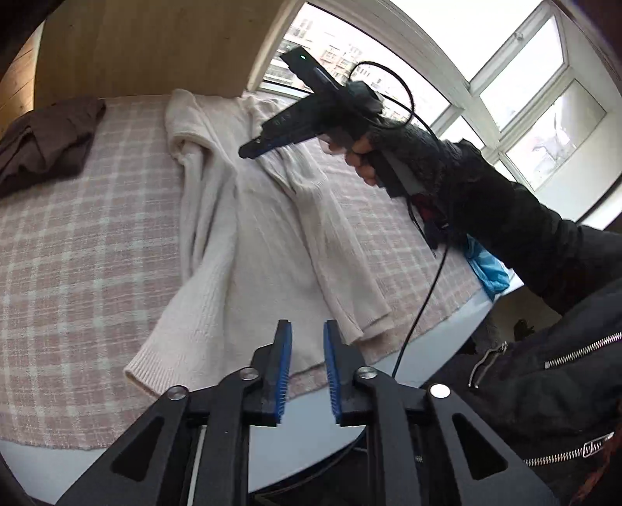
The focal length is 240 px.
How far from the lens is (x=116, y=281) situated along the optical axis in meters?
0.18

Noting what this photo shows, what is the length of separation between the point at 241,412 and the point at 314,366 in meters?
0.20

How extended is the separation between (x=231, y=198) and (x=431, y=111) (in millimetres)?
915

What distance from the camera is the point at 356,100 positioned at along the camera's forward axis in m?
0.17

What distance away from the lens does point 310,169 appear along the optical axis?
0.40 m

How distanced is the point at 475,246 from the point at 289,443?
0.65m

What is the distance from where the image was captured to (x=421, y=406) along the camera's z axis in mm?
61

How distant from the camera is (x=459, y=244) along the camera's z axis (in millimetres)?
565

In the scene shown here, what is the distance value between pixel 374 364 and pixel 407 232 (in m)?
0.30

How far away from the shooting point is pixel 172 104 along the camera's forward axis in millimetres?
319

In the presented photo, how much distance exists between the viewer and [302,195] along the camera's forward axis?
34.2cm

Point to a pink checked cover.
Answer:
(78, 249)

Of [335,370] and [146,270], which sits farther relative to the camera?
[146,270]

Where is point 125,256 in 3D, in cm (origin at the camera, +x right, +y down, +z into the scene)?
(-19.7, -0.9, 20.0)

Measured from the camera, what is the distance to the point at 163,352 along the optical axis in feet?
0.49

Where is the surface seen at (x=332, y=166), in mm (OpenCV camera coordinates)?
(48, -205, 466)

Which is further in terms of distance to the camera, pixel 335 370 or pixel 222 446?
pixel 335 370

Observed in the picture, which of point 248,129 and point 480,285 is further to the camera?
point 480,285
